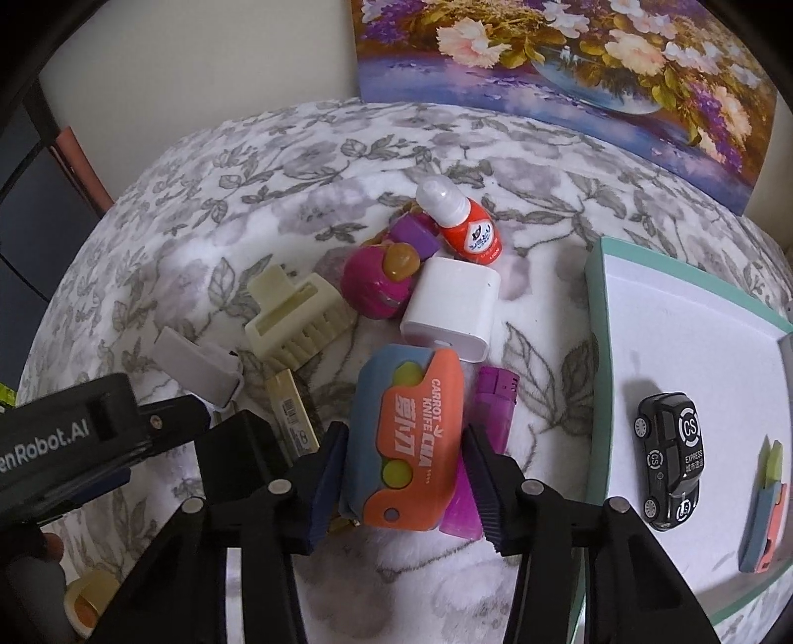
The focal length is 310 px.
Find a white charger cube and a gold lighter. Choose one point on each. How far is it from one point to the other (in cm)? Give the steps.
White charger cube: at (451, 307), depth ≈ 13.7 cm
Gold lighter: at (293, 411), depth ≈ 12.9 cm
Gap across the image ≈ 8.6 cm
Depth gap = 13.7 - 12.9 = 0.8 cm
Straight-line distance = sqrt(gap across the image^2 + depth gap^2) = sqrt(8.6^2 + 0.8^2) = 8.6 cm
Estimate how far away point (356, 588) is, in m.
0.109
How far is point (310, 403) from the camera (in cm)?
14.5
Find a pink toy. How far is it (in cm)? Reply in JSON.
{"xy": [377, 283], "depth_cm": 14.0}
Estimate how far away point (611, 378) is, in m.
0.108
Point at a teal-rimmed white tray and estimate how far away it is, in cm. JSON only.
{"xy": [652, 339], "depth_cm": 14.2}
